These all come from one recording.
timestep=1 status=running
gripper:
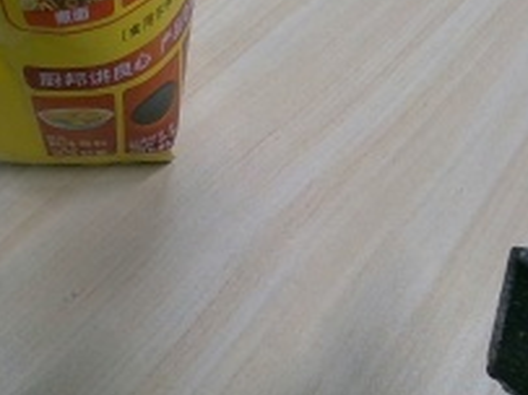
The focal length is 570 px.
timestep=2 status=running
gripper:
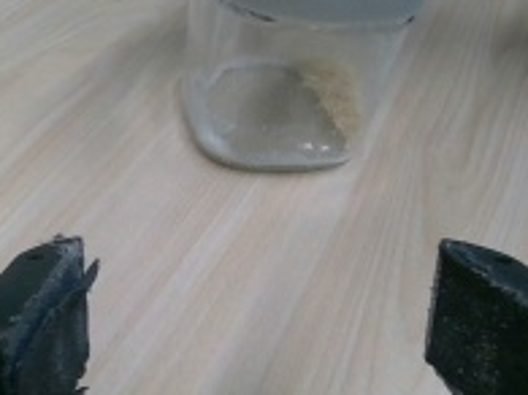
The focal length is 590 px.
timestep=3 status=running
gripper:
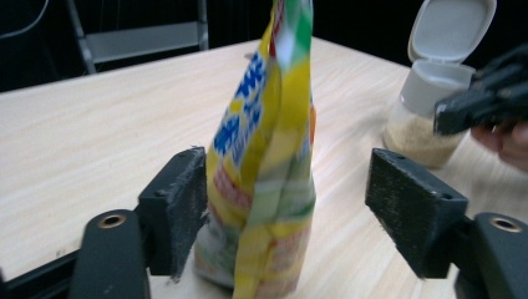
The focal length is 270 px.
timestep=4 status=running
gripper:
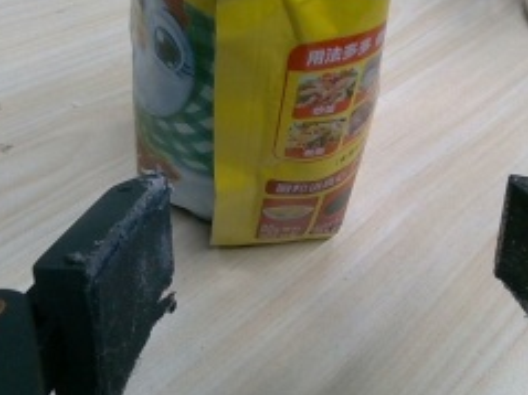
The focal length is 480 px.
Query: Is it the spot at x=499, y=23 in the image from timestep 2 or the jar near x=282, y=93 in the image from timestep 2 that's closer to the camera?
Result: The jar near x=282, y=93 in the image from timestep 2.
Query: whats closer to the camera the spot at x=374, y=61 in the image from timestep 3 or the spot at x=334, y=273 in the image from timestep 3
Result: The spot at x=334, y=273 in the image from timestep 3.
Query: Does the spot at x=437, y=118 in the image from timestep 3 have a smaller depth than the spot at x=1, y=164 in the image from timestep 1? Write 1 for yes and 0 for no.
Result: 0
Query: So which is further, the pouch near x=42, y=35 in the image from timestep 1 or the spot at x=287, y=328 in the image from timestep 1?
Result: The spot at x=287, y=328 in the image from timestep 1.
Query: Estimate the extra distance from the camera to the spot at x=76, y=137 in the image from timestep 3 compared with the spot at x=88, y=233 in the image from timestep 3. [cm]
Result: 25.5 cm.
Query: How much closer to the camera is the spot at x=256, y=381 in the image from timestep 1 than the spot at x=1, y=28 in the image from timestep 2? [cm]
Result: 15.0 cm.
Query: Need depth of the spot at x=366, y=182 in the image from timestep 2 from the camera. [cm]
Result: 24.5 cm.
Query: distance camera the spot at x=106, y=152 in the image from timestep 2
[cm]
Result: 22.9 cm.
